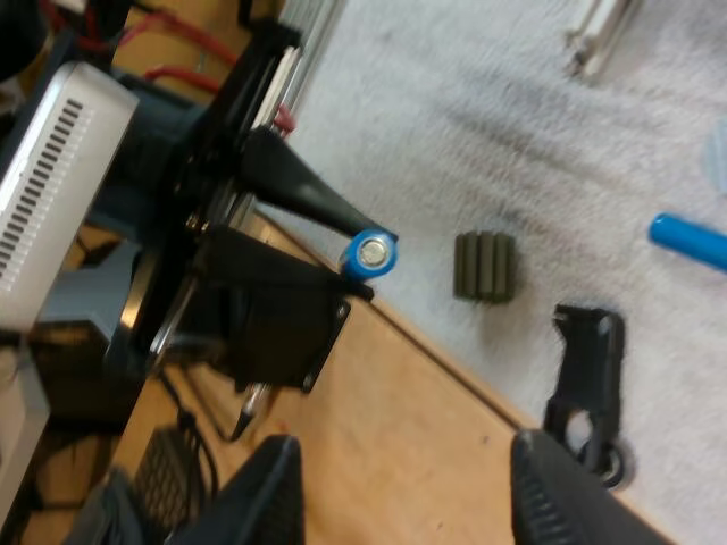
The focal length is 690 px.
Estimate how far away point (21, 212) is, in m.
0.21
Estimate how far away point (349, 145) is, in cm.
62.6
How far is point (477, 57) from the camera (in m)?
0.53
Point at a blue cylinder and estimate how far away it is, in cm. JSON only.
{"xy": [695, 241], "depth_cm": 36.3}
